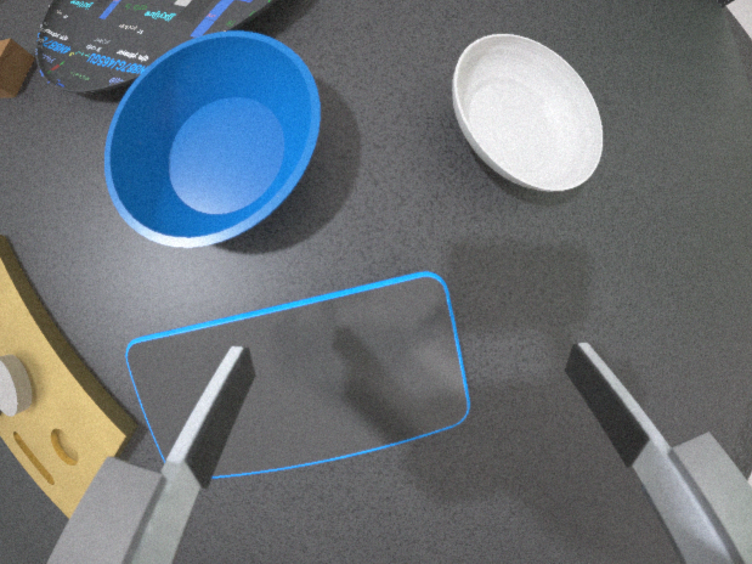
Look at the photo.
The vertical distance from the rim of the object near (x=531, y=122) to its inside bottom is 24 mm.
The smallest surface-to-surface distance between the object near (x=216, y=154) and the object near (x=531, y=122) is 54 mm.
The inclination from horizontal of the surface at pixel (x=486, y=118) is 0 deg.
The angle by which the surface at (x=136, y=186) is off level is 66 deg.
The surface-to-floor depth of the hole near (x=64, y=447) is 6 mm.
